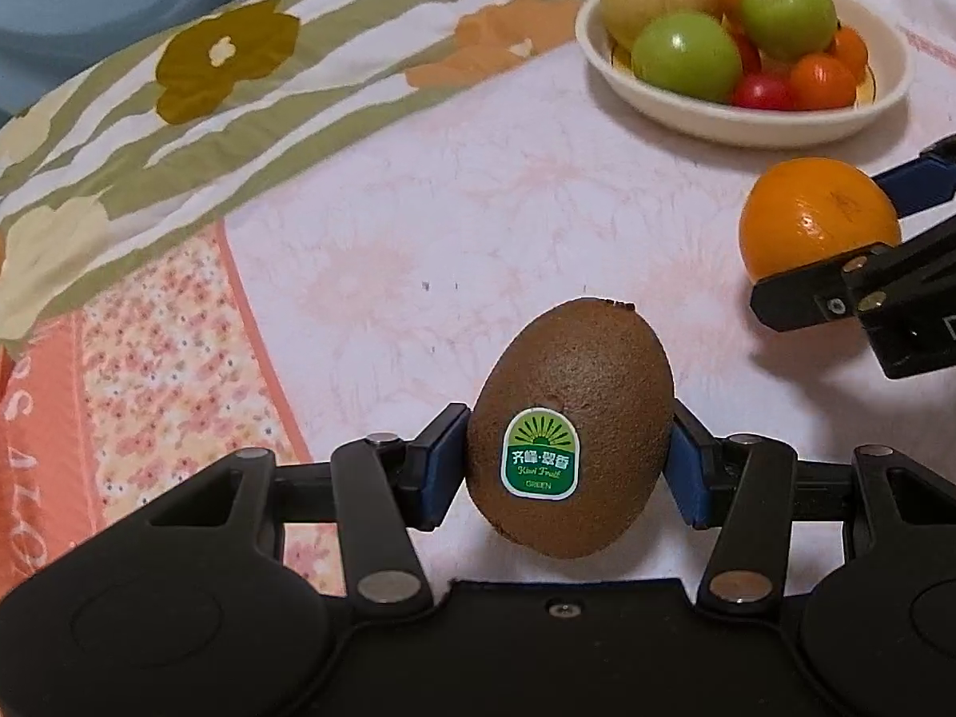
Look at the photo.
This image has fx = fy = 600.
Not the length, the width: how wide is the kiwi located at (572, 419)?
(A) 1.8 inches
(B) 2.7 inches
A
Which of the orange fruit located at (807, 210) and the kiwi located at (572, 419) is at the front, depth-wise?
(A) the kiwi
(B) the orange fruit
A
